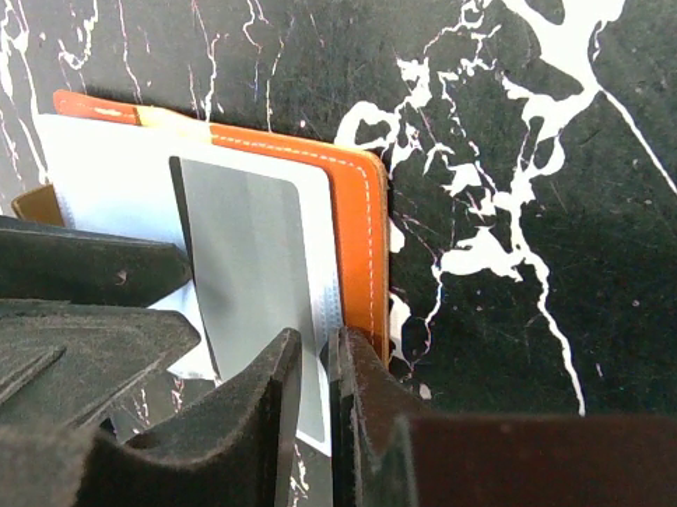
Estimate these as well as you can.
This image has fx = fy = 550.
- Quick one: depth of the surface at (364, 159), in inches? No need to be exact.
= 5
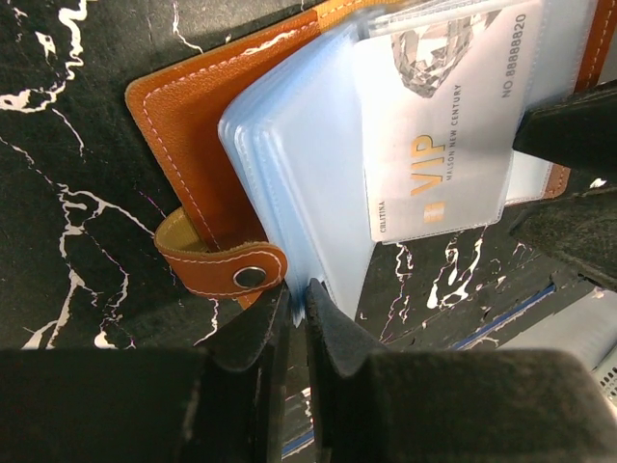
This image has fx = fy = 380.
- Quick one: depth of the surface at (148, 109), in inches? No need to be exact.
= 4
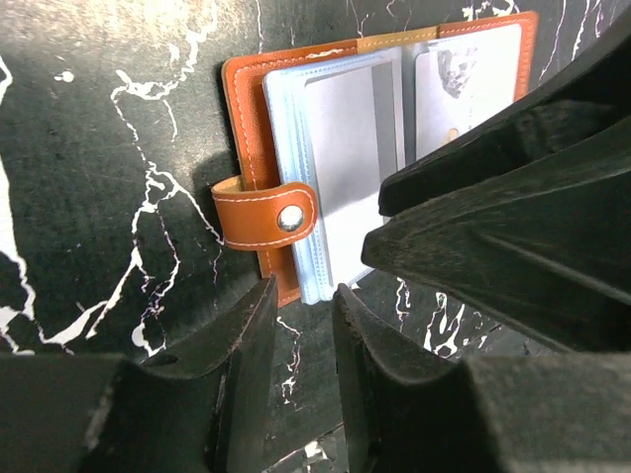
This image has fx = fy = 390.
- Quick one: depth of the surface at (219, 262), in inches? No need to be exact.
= 6
